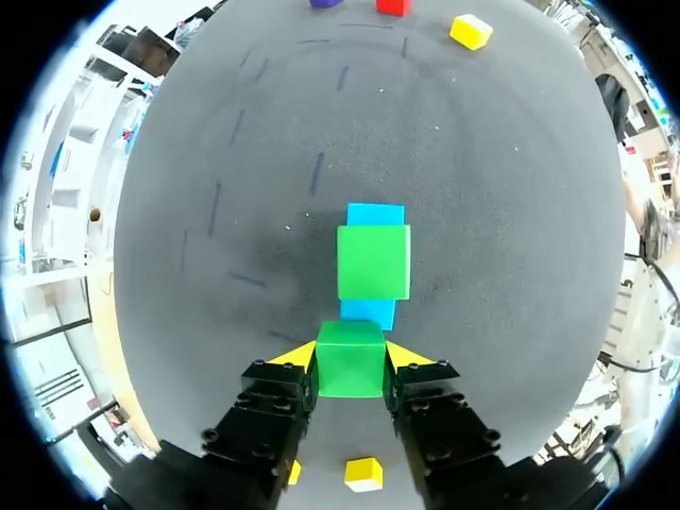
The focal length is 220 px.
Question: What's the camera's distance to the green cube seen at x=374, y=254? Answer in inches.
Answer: 3.5

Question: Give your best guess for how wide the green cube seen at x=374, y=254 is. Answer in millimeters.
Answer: 29

